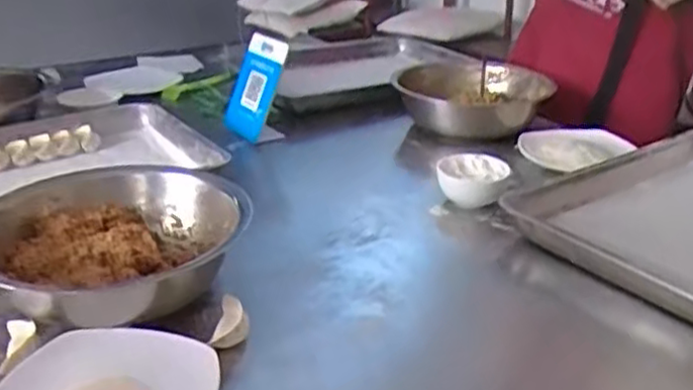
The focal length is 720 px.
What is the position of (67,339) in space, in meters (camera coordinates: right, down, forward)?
(-0.273, 0.141, 0.701)

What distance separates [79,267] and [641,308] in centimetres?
63.5

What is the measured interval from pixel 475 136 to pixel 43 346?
2.493ft

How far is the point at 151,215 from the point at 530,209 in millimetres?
480

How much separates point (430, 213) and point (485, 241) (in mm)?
82

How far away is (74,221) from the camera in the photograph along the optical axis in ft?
2.76

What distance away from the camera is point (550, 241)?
86.1 cm

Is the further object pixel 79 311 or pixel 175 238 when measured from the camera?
pixel 175 238

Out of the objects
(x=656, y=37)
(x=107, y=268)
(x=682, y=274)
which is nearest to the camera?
(x=107, y=268)

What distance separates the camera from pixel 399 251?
0.89m

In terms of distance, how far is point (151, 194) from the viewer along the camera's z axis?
2.908ft

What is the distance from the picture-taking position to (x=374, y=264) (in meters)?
0.86

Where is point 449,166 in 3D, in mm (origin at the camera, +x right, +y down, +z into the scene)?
(148, -41, 1034)

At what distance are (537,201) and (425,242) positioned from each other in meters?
0.17

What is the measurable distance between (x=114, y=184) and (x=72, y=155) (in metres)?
0.37

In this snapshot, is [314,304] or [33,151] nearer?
[314,304]

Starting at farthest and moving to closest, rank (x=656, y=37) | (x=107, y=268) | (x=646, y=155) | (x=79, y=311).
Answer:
1. (x=656, y=37)
2. (x=646, y=155)
3. (x=107, y=268)
4. (x=79, y=311)

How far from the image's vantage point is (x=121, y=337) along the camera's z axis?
2.316ft

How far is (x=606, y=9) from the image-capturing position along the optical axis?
128.9 centimetres

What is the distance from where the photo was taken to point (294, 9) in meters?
2.73

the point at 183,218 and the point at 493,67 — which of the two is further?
the point at 493,67

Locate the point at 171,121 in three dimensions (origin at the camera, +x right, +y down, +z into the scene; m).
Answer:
(-0.288, -0.120, 1.181)

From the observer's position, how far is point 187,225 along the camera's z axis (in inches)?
36.36
